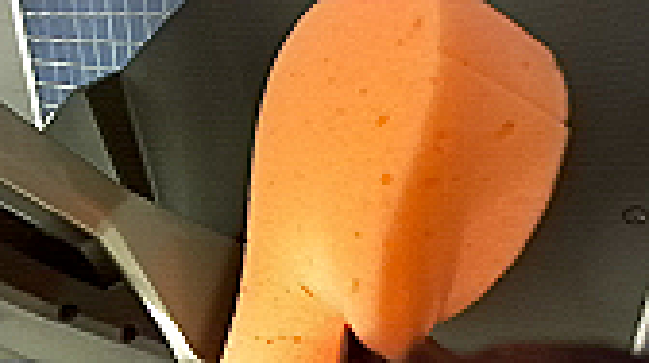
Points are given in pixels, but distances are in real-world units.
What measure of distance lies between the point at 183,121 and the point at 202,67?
6.0 centimetres

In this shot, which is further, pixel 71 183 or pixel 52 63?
pixel 52 63

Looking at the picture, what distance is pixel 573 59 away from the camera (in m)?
0.165

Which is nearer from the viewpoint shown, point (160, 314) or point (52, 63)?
point (160, 314)

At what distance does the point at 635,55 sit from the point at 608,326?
137 millimetres

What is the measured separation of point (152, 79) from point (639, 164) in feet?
1.352

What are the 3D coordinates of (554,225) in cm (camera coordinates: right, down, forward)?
(12.9, 2.2, 18.1)

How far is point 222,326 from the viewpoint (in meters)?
0.186

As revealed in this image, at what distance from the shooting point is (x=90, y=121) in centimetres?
36.9

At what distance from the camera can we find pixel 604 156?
0.164 meters

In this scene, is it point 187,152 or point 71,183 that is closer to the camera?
point 71,183

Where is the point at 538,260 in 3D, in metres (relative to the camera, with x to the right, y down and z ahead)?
(0.125, 0.043, 0.188)

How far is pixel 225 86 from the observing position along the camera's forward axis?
313 millimetres

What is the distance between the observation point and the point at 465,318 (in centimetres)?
21.6

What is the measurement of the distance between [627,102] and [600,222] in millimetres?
59

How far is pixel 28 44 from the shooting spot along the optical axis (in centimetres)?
82.0

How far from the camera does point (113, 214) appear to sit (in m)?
0.182
